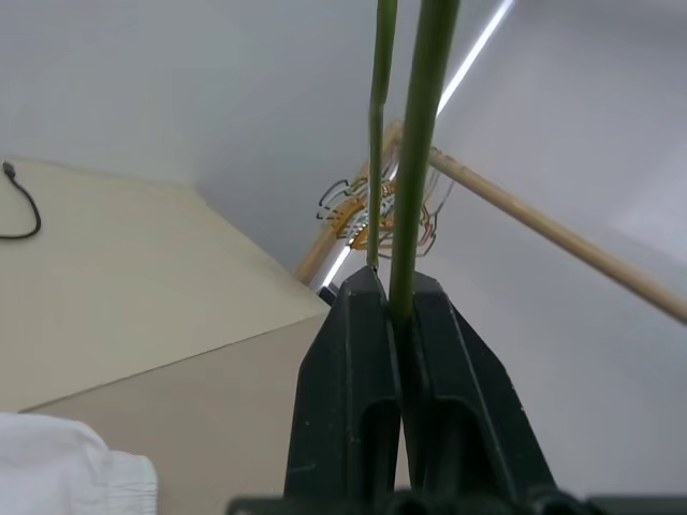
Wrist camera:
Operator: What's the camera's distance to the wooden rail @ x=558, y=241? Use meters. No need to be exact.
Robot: Seen from the camera, the wooden rail @ x=558, y=241 lies at a depth of 0.68 meters.
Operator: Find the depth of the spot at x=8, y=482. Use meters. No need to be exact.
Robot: The depth of the spot at x=8, y=482 is 0.22 meters.
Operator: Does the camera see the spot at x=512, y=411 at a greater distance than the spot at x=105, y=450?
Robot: No
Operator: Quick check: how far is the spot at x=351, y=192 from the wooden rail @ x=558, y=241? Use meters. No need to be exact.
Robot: A string stretched from the spot at x=351, y=192 to the wooden rail @ x=558, y=241 would measure 0.35 meters.
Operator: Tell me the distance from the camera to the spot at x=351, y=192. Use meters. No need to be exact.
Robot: The camera is separated from the spot at x=351, y=192 by 0.70 meters.
